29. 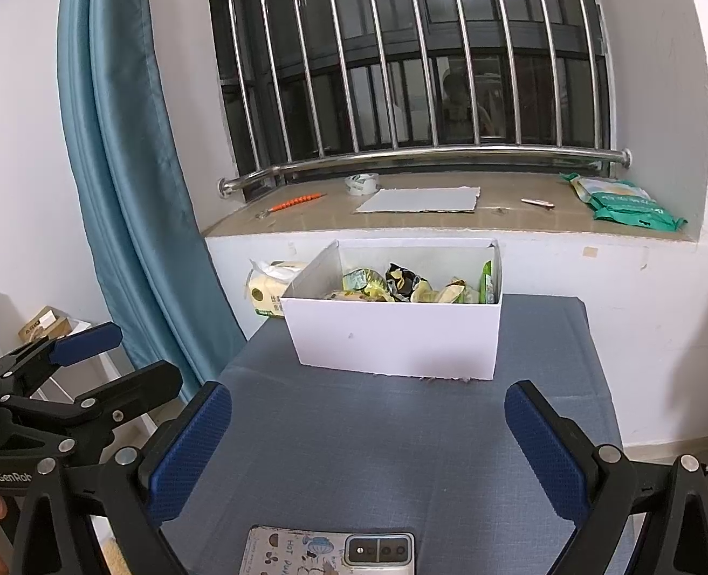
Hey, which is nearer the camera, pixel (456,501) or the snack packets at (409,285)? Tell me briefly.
Closer: pixel (456,501)

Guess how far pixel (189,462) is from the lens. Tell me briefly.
Close to 3.0 inches.

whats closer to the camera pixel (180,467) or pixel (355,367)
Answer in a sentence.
That's pixel (180,467).

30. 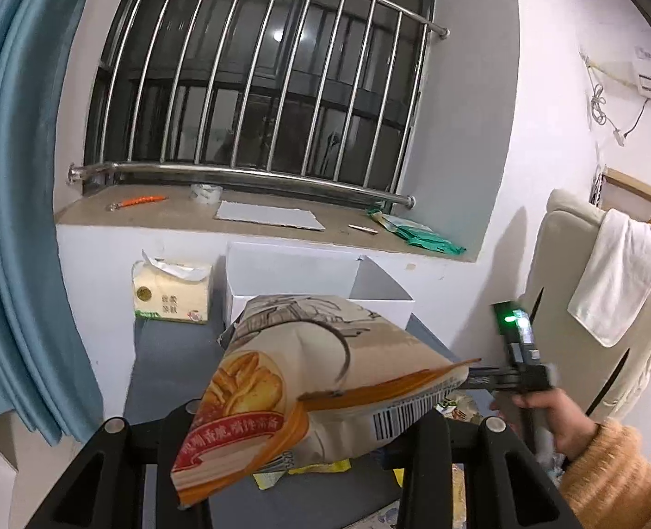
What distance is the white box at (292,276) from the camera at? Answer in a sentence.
The camera is 22.4 inches from the white box at (292,276).

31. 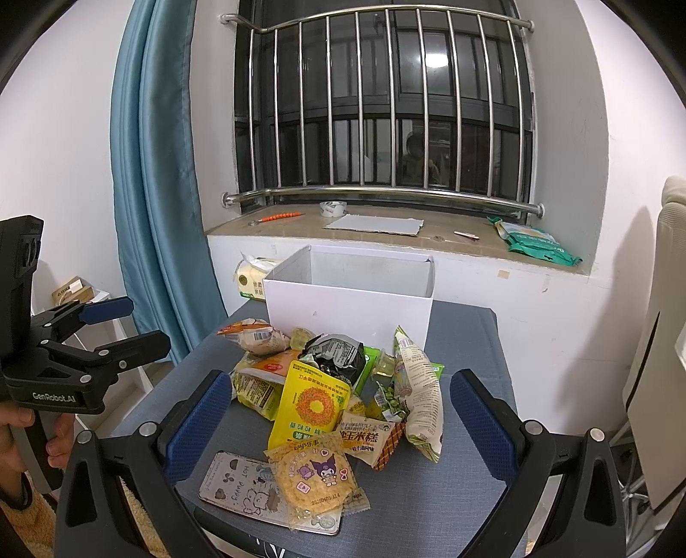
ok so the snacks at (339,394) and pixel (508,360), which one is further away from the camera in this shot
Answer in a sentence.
Pixel (508,360) lies farther out.

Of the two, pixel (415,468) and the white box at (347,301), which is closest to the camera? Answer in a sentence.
That's pixel (415,468).

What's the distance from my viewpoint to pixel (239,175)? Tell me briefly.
Looks like 38.6 inches.

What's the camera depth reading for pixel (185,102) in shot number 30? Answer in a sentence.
It's about 30.5 inches away.

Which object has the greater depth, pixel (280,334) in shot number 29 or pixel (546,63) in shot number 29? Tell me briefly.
Pixel (546,63) in shot number 29.

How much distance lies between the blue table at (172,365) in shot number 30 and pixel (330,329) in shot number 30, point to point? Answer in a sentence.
They're about 13.7 inches apart.

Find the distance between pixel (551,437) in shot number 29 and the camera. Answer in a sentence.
I'd estimate 2.8 inches.

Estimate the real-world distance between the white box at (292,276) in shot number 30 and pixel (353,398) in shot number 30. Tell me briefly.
About 20.0 inches apart.

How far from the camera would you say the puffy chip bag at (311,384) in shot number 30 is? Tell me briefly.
2.7 inches or so.

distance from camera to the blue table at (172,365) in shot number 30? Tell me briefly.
Around 13.2 inches.

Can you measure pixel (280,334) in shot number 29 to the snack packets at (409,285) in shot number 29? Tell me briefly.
Just about 9.4 inches.

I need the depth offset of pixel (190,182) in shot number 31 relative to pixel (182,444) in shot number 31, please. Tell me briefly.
Roughly 23.4 inches farther from the camera.

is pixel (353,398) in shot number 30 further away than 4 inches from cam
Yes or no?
No

